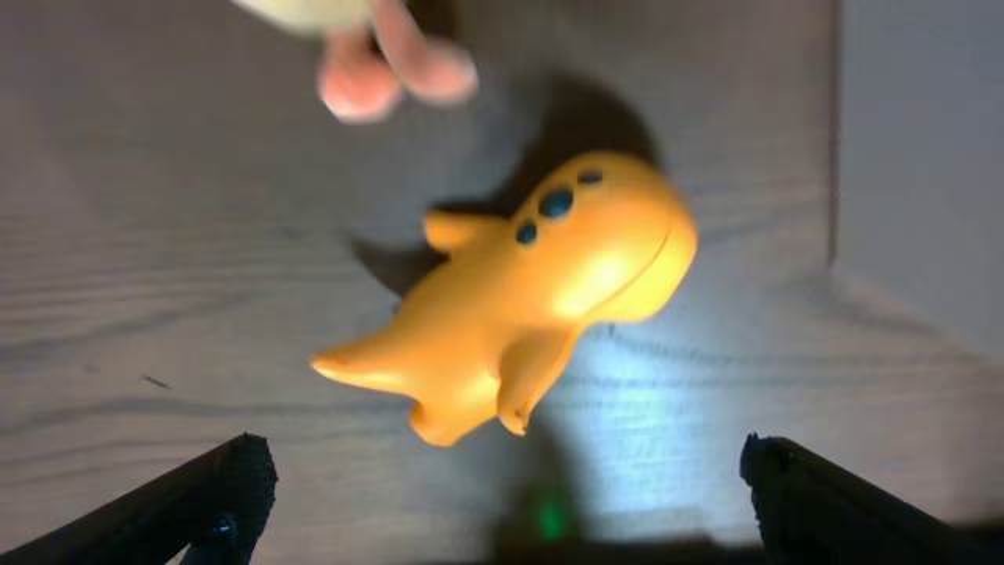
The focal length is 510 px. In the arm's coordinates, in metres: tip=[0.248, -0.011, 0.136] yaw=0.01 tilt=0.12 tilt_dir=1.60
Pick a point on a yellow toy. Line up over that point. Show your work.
Yellow toy: pixel (567, 267)
Where the gripper would land: (504, 290)
Gap right in the image ≈ 0.022 m
Gap up in the image ≈ 0.011 m
Image right, in the arm's axes = (cos(yaw), sin(yaw)) = (cos(0.01), sin(0.01)) = (1.000, 0.010)
Image up, in the arm's axes = (-sin(yaw), cos(yaw)) = (-0.010, 1.000)
Move = gap right × image right + gap up × image up = 0.022 × (1.000, 0.010) + 0.011 × (-0.010, 1.000) = (0.022, 0.011) m
Target = tip + move = (0.248, -0.011) + (0.022, 0.011) = (0.270, 0.000) m
Distance to move = √(0.022² + 0.011²) = 0.025 m
Lined up to begin with (within 0.02 m)? 0.025 ≥ 0.02, so no
